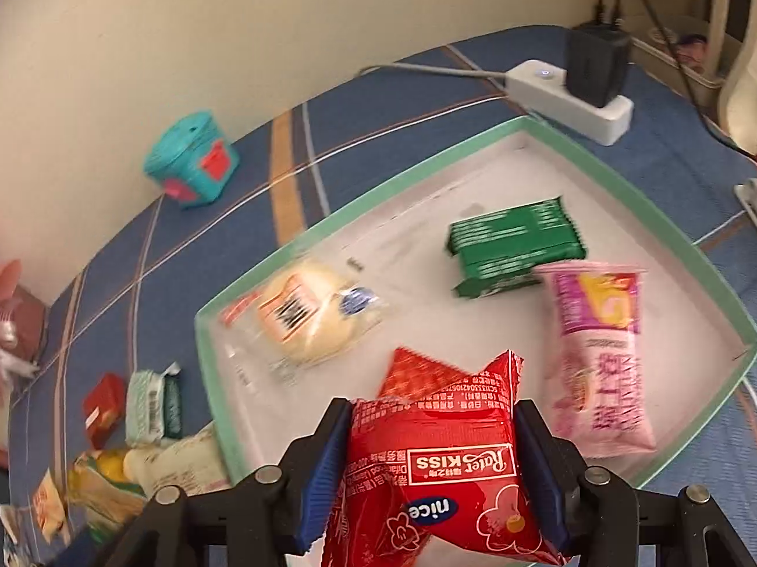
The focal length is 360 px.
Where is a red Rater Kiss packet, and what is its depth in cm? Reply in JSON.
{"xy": [440, 478], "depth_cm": 8.2}
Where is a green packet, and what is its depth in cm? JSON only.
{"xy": [510, 246], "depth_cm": 19.4}
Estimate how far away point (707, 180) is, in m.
0.219
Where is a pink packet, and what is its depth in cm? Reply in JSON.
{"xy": [600, 356], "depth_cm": 14.6}
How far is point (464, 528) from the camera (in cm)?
7.9
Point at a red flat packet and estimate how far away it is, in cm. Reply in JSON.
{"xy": [422, 374], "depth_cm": 19.6}
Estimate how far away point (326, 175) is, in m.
0.291
